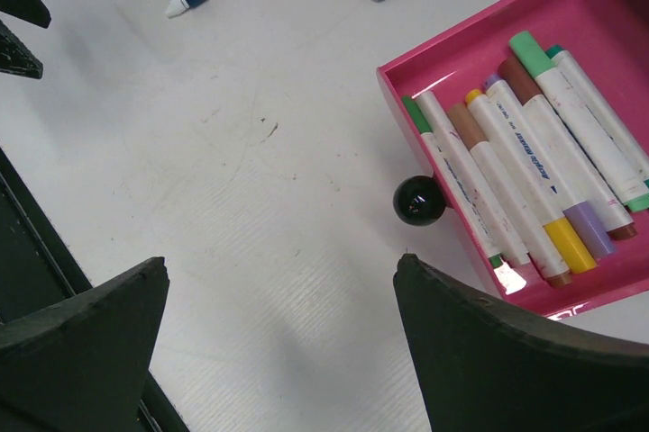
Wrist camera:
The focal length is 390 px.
> Say the teal cap seen at <526, 49> is blown leftward. Does it drift toward the edge or the middle of the image?
the middle
> If a zoomed-in crop is centered on the teal cap seen at <526, 49> and I want it on the black knob instead, which way do I slide the crop, right or left?
left
> Reading the image line by line, starting at the top like a page of text, which of the teal cap seen at <526, 49> or the black knob comes later?
the black knob
